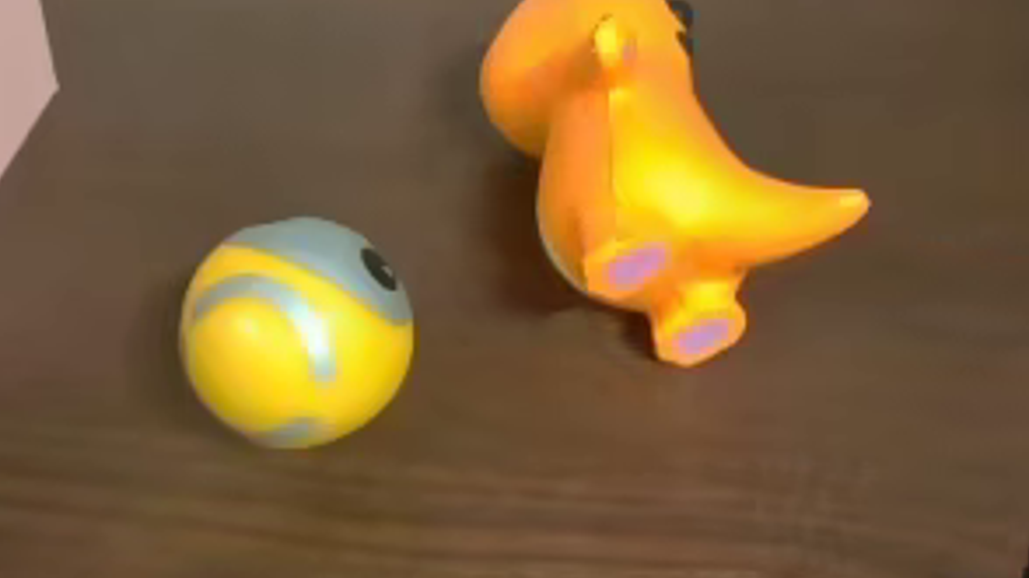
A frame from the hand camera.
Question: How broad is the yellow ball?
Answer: around 5.5cm

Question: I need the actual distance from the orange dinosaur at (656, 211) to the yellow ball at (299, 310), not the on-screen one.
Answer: around 9.6cm

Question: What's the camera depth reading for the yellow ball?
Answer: around 26.2cm

